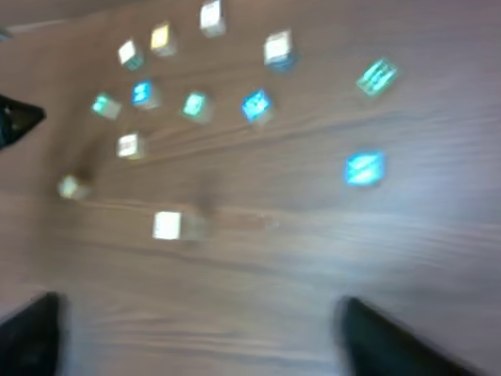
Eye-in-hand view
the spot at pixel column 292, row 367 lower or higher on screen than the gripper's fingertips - lower
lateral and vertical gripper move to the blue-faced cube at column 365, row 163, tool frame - 7 inches to the right; 2 inches down
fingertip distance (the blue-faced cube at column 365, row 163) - 13 inches
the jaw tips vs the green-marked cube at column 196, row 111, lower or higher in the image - lower
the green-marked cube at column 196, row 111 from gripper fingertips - 16 inches
